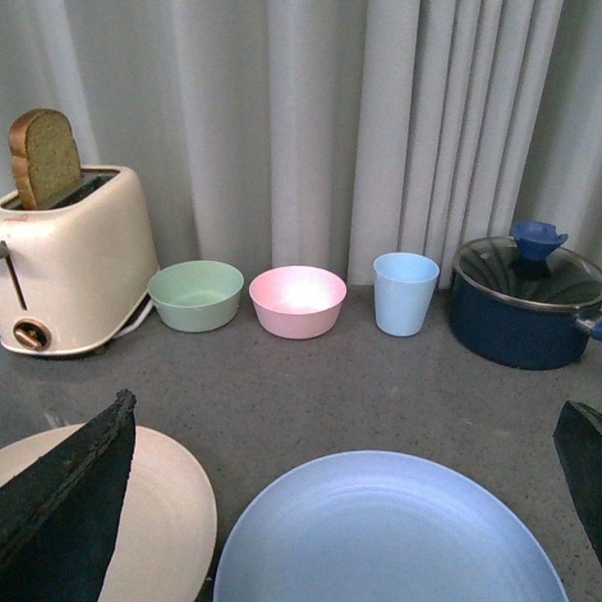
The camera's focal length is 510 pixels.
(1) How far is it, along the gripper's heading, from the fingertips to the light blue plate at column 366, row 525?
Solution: about 17 cm
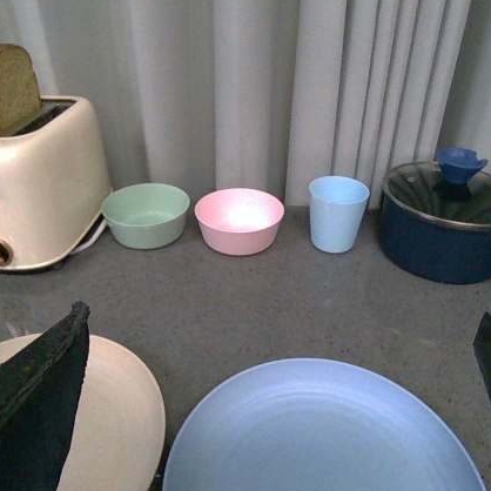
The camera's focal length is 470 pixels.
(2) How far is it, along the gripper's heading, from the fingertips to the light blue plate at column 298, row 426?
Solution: about 17 cm
